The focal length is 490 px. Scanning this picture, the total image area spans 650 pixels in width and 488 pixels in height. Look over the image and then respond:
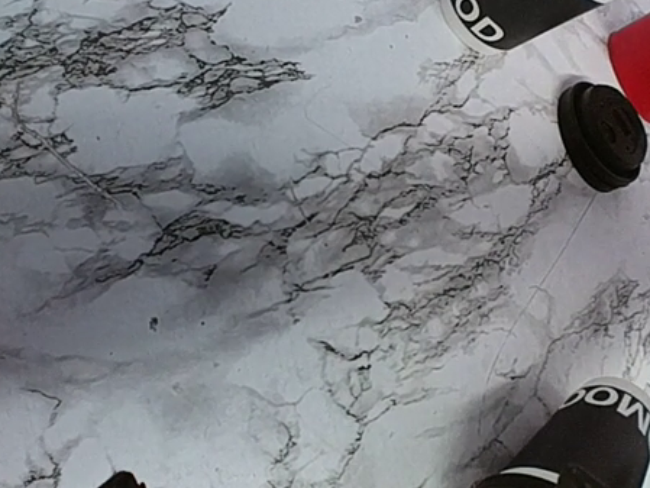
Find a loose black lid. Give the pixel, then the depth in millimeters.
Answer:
(602, 135), 309 millimeters

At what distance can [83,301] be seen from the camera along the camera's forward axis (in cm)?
17.9

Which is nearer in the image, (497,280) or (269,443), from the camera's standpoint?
(269,443)

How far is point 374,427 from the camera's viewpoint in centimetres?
22.3

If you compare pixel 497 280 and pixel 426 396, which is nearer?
pixel 426 396

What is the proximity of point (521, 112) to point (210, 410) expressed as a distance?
272mm

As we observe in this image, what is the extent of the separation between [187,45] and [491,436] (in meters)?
0.26

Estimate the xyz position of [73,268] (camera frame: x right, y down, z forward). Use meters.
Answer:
(-0.102, 0.010, 0.180)

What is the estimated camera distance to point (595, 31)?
1.301 ft

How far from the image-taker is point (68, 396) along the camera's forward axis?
170mm

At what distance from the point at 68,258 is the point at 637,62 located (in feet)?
1.55

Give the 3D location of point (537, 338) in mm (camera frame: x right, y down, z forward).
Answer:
(131, 58, 279)

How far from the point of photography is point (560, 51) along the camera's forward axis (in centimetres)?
35.5

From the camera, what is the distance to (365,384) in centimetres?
22.5

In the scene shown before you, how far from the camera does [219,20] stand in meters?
0.23

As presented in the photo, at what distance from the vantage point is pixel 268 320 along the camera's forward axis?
211mm

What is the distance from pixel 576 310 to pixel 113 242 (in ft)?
0.94

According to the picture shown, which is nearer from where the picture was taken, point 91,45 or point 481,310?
point 91,45
